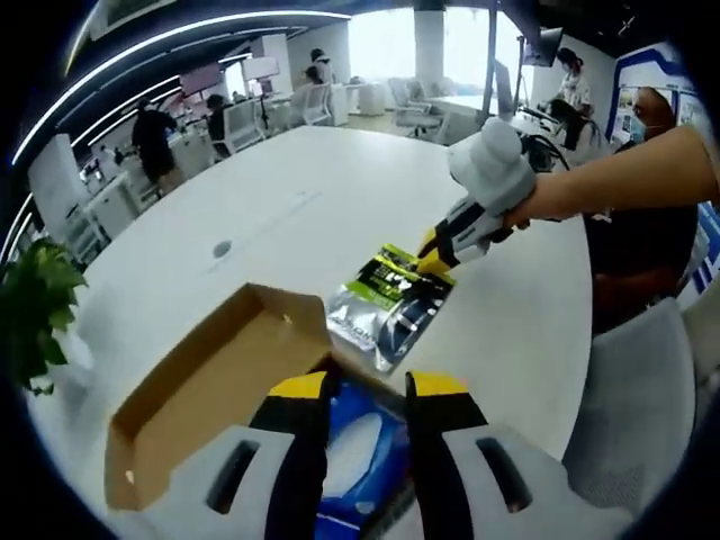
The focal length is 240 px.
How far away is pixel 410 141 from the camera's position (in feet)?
2.360

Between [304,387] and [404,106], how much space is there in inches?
123.39

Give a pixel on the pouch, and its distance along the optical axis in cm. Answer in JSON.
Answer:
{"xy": [394, 306], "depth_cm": 28.6}

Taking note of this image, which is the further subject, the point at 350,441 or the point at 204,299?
the point at 204,299

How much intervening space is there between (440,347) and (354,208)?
295 millimetres

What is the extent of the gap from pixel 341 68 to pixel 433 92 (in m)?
2.215

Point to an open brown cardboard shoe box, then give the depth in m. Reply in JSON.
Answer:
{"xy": [203, 388], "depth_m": 0.188}

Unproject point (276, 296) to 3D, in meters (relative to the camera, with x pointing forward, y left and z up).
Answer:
(0.213, 0.088, -0.027)

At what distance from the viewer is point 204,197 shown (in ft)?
1.785

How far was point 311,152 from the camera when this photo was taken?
67.7 centimetres

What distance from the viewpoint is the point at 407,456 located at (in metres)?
0.135

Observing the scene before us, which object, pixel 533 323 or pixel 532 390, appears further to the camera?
pixel 533 323

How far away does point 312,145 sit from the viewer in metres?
0.729

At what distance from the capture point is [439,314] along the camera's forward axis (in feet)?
0.909

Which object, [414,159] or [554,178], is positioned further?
[414,159]

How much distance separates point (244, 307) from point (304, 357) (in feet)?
0.444

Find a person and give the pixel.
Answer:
(647,169)

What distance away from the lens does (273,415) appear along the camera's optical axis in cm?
6.9

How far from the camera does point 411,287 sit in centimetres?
30.4

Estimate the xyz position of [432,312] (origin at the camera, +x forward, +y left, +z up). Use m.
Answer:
(0.279, -0.077, -0.053)
